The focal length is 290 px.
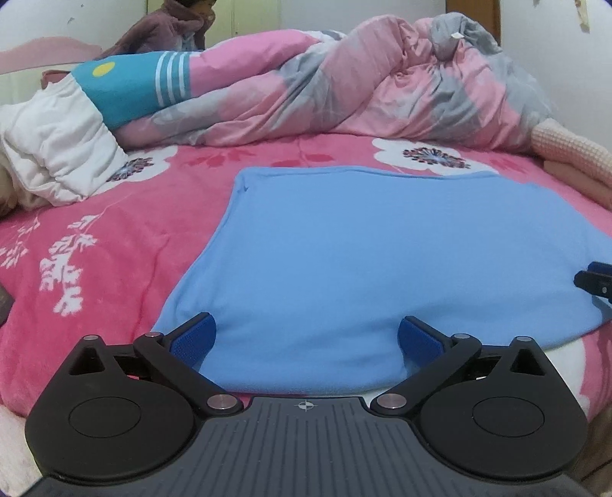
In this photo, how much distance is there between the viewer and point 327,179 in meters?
0.324

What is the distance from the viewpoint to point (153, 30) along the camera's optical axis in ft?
2.134

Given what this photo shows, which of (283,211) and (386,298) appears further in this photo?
(283,211)

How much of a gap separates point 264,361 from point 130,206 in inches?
10.50

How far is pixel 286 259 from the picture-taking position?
0.195 meters

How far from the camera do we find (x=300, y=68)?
51.4cm

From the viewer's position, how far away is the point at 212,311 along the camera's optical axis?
15.2 cm

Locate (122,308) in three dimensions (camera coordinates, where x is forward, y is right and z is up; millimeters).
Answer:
(155, -118, -35)

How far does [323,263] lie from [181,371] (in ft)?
0.431

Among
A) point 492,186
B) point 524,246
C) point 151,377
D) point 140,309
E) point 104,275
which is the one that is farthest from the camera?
point 492,186

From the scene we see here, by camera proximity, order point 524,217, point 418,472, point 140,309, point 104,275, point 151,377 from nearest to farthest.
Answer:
point 418,472
point 151,377
point 140,309
point 104,275
point 524,217

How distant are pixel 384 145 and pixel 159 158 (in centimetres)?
43.9

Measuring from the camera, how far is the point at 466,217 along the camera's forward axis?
0.823 feet

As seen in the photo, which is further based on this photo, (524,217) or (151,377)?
(524,217)

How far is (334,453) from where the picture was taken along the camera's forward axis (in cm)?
4.6

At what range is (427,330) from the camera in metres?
0.113

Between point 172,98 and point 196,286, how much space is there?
518mm

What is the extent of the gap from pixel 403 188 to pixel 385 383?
0.794ft

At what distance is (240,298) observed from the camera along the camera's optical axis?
0.533ft

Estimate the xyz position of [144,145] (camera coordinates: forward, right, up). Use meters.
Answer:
(0.538, -0.364, 0.240)

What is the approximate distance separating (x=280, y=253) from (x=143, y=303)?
0.100m

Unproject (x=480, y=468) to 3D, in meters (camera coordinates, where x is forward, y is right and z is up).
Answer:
(0.035, 0.033, -0.041)
